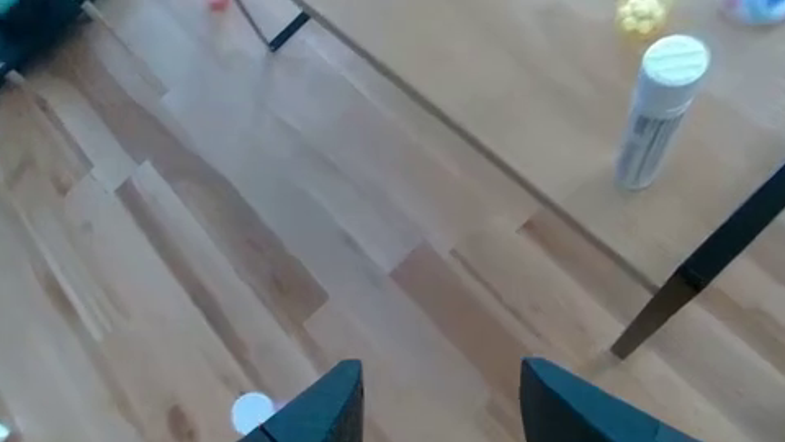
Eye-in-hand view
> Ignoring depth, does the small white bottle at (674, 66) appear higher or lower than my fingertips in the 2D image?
In the 2D image, the small white bottle at (674, 66) appears higher than the fingertips.
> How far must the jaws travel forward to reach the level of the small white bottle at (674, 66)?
7.9 cm or so.
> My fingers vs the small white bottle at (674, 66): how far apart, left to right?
Should be 7.3 cm right.
